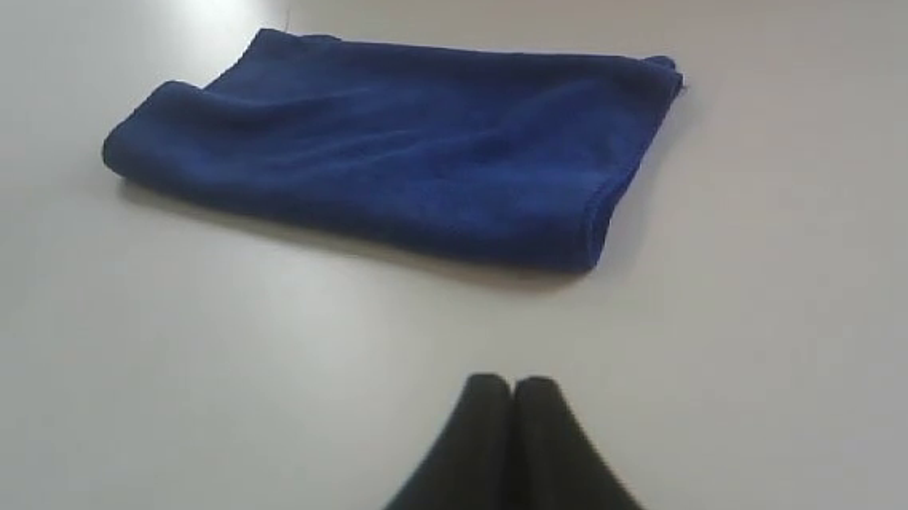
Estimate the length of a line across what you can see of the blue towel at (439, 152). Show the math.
Actual size ≈ 29.7 cm
Opposite edges: (111, 130), (638, 166)
Size in pixels = √((638 - 111)² + (166 - 130)²) = 528 px
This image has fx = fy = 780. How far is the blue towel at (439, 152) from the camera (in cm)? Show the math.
Depth = focal length × actual size / size in pixels = 780 × 29.7 / 528 = 43.9 cm
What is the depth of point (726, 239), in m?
0.35
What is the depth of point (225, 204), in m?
0.42
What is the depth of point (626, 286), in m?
0.34
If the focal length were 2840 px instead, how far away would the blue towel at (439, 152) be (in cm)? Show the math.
Depth = focal length × actual size / size in pixels = 2840 × 29.7 / 528 = 159.8 cm
